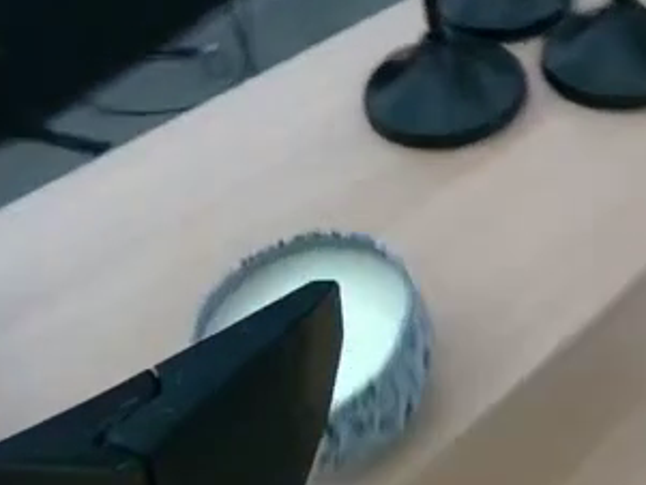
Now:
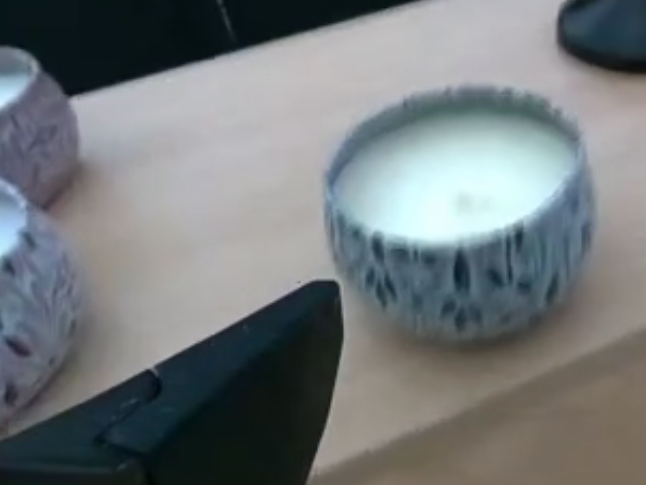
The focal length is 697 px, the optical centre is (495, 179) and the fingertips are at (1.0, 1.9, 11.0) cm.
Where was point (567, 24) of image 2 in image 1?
[373, 106]
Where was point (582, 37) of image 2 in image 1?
[390, 120]
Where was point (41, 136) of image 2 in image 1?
out of view
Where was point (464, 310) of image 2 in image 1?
[339, 458]
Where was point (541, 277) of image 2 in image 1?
[398, 409]
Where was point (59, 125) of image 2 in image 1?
out of view
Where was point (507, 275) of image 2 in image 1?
[369, 422]
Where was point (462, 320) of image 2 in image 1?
[339, 465]
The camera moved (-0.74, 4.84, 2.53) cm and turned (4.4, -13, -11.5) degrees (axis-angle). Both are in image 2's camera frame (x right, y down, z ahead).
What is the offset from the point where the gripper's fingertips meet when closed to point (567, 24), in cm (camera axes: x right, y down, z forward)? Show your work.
In image 1: (373, 106)
Lens distortion: small
Corrected for the turn = (373, 106) rotated by (-4.4, 13, 11.5) degrees = (543, 153)
Parallax in y = 153 − 24 = 129 px
Pixels from centre = 153 − 179 = -26 px
Depth = (focal length × move down − pixels from centre × move ahead) / parallax = (697 × 4.84 − (-26) × 2.53) / 129 = (3373.48 − (-65.78)) / 129 = 3439.26 / 129 = 26.7 cm
Right of the camera = (x − centre x) × depth / focal length = (567 − 495) × 26.7 / 697 = 2.8 cm
Down from the camera = (y − centre y) × depth / focal length = (24 − 179) × 26.7 / 697 = -5.9 cm
Offset = (right, down, depth) − fingertips = (2.8, -5.9, 26.7) − (1.0, 1.9, 11.0) = (1.8, -7.8, 15.7) cm
Between the fingers? no
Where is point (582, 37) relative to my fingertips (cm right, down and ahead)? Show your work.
In image 1: (390, 120)
Lens distortion: small
Corrected for the turn = (390, 120) rotated by (-4.4, 13, 11.5) degrees = (557, 170)
Parallax in y = 170 − 37 = 133 px
Pixels from centre = 170 − 179 = -9 px
Depth = (focal length × move down − pixels from centre × move ahead) / parallax = (697 × 4.84 − (-9) × 2.53) / 133 = (3373.48 − (-22.77)) / 133 = 3396.25 / 133 = 25.5 cm
Right of the camera = (x − centre x) × depth / focal length = (582 − 495) × 25.5 / 697 = 3.2 cm
Down from the camera = (y − centre y) × depth / focal length = (37 − 179) × 25.5 / 697 = -5.2 cm
Offset = (right, down, depth) − fingertips = (3.2, -5.2, 25.5) − (1.0, 1.9, 11.0) = (2.2, -7.1, 14.5) cm
Between the fingers? no
